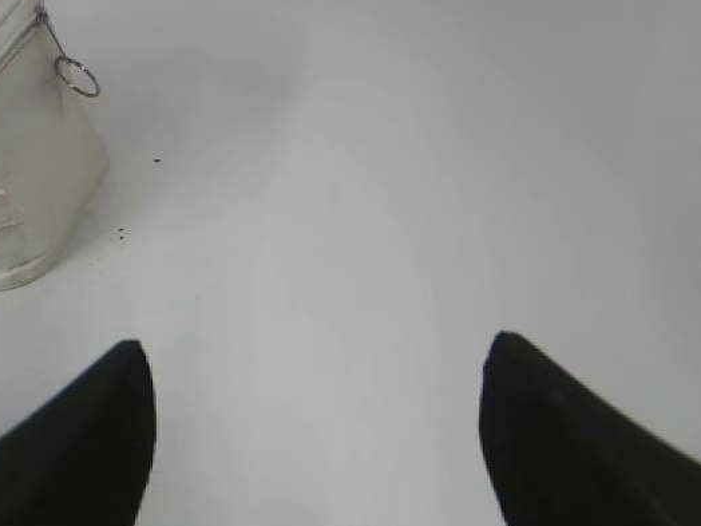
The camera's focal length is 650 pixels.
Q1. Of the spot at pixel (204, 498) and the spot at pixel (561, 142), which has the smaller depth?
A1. spot at pixel (204, 498)

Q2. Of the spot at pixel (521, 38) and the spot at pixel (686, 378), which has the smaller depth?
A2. spot at pixel (686, 378)

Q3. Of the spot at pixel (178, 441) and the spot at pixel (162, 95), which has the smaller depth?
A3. spot at pixel (178, 441)

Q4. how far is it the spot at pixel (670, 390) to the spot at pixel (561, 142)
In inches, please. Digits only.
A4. 7.5

